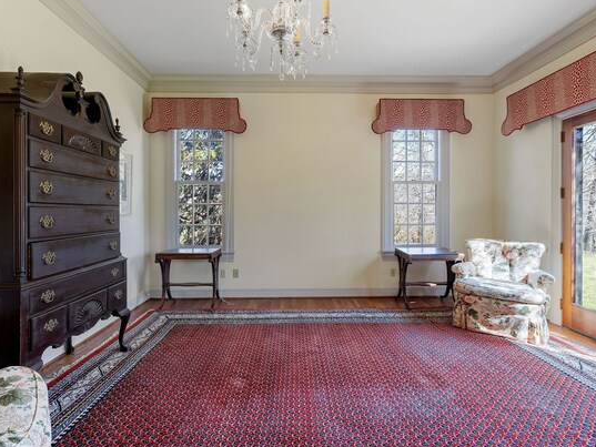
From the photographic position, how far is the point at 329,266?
4.27 metres

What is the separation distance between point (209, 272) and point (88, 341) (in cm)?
158

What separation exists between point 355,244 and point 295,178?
122 cm

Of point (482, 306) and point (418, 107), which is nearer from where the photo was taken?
point (482, 306)

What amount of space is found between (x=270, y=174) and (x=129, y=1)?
227 cm

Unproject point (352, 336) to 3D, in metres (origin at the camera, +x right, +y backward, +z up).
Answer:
(0.52, -2.98, -1.08)

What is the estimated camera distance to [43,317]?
1.71 meters

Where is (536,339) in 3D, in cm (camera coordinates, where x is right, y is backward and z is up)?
(215, -284, -105)

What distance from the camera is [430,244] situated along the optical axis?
4383 millimetres

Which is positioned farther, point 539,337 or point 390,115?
point 390,115

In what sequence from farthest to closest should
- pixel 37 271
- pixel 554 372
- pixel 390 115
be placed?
pixel 390 115, pixel 554 372, pixel 37 271

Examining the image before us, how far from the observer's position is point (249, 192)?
166 inches

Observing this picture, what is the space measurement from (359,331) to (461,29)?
3.16 m

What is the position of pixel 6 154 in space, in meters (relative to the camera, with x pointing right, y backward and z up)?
(-1.47, -1.55, 0.35)

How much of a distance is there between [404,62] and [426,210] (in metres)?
1.94

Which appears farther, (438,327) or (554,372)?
(438,327)

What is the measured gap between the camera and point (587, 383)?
2203 millimetres

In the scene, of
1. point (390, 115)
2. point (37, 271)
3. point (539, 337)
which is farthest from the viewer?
point (390, 115)

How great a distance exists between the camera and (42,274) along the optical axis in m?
1.71

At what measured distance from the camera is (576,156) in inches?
124

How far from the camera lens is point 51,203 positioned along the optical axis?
178 cm

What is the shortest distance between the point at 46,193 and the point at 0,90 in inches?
26.2

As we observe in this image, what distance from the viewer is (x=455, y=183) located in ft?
14.1
